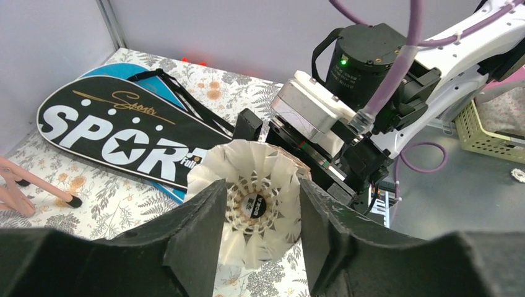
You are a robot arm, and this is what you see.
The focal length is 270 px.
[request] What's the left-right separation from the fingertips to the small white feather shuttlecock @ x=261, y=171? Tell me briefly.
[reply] Looks like 1 millimeter to the right.
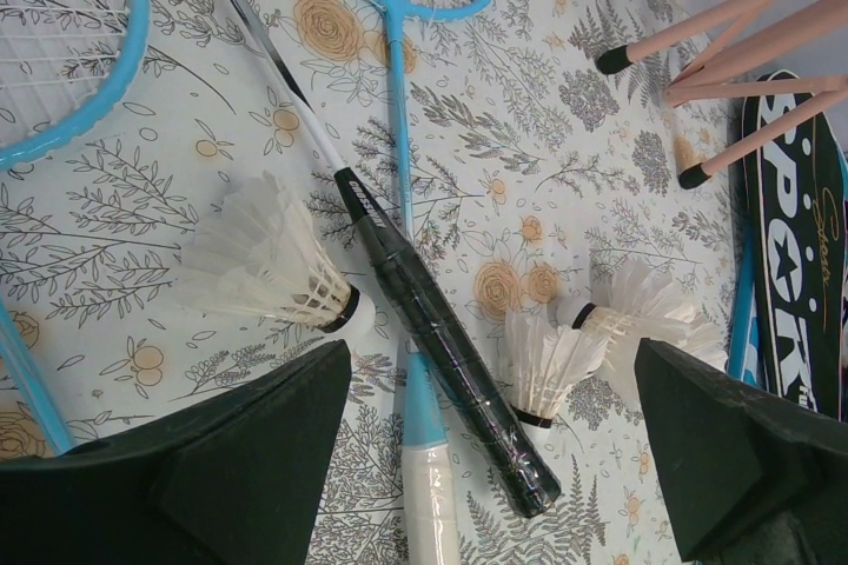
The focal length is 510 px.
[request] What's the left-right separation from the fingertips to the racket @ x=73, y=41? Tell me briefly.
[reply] Looks like 174 millimeters to the left.
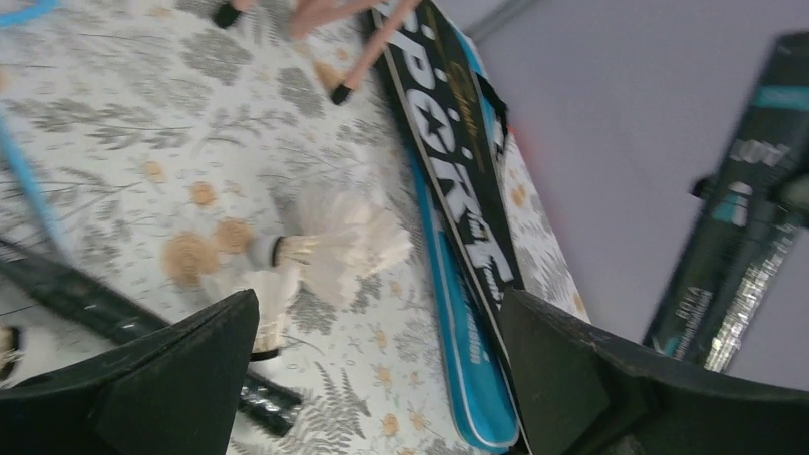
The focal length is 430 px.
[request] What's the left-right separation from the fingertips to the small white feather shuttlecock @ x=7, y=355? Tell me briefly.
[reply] Looks like 173 millimeters to the left.
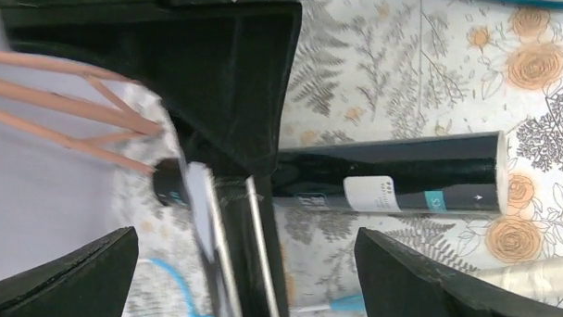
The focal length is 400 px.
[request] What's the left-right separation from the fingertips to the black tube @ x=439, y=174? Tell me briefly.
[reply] Looks like 151 millimeters to the right.
